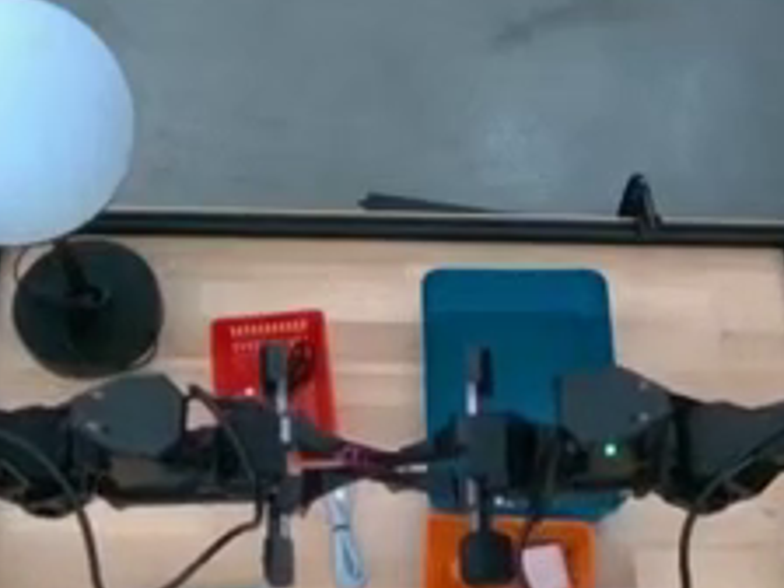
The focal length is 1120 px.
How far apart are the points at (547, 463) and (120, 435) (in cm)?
31.4
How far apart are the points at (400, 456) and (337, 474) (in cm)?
6.3
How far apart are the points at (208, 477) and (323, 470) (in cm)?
8.7
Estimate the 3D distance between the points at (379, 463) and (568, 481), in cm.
14.3
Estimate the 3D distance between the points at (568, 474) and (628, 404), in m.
0.092
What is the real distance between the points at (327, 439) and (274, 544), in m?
0.092
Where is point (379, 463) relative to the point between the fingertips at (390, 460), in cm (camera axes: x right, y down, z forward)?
-0.8, 0.2, -0.8
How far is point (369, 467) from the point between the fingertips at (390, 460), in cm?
2.0
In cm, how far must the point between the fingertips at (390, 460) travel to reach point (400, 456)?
2.1
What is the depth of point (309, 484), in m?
0.821
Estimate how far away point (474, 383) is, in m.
0.857
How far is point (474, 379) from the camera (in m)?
0.858
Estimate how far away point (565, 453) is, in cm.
83.5
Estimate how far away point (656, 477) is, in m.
0.795
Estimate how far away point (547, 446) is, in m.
0.839
